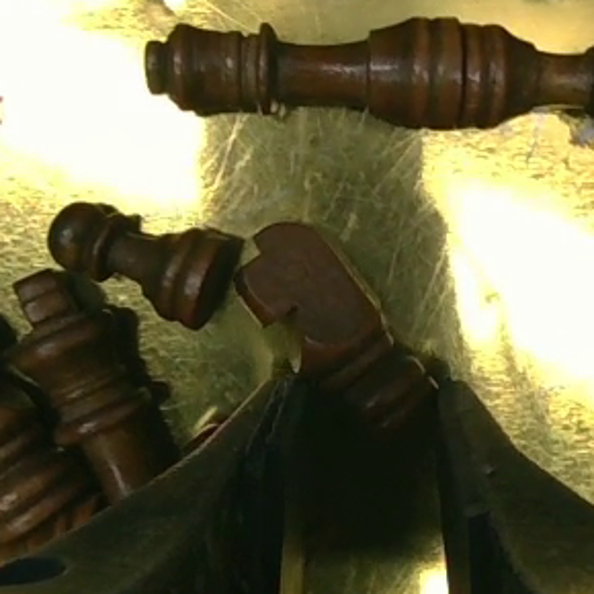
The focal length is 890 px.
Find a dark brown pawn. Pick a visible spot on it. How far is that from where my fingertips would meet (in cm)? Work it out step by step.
Where the fingertips would meet: pixel (370, 395), depth ~ 14.9 cm
Dark brown pawn: pixel (177, 265), depth ~ 13.9 cm
Forward = object depth - fingertip depth = 13.9 - 14.9 = -1.0 cm
Right of the fingertips ~ -3.0 cm
Down from the fingertips ~ -2.1 cm
Total distance = sqrt(forward**2 + right**2 + down**2) = sqrt((-1.0)**2 + (-3.0)**2 + (-2.1)**2) = 3.8 cm
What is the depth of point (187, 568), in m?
0.073
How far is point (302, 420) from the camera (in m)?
0.133
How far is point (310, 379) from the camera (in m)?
0.140
